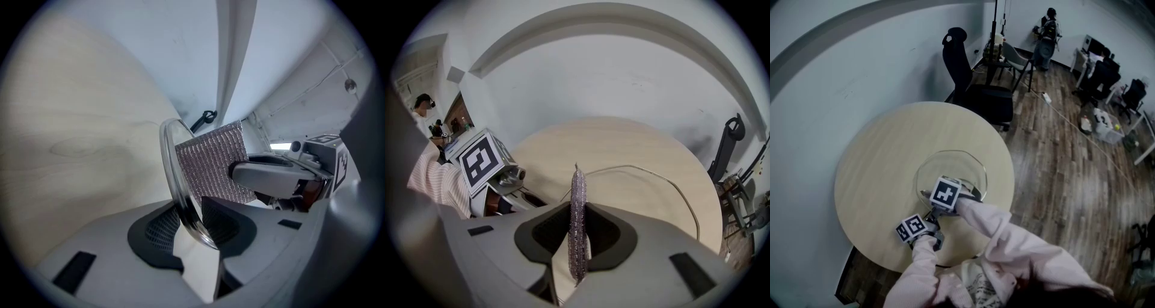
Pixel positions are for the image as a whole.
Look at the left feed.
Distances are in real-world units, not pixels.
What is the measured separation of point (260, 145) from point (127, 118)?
15.389 ft

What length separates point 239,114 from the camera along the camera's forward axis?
2.429 m

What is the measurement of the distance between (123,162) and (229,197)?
144 mm

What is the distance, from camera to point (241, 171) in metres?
0.084

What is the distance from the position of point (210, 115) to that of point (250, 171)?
117.3 cm

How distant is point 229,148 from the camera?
9.4 centimetres

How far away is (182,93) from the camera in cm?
89.8

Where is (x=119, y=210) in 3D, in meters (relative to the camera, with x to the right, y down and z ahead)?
(-0.073, 0.060, 0.068)

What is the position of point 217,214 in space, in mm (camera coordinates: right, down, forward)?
(24, 59, 75)

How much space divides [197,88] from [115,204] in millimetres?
1168

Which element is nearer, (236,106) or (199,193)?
(199,193)

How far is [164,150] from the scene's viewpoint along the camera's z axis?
100mm

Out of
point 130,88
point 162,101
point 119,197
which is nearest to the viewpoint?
point 119,197

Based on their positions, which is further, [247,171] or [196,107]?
[196,107]

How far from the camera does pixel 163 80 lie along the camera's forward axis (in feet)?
2.047

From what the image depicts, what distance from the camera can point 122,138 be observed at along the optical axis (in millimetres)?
118

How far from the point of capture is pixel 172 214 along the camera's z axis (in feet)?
0.269
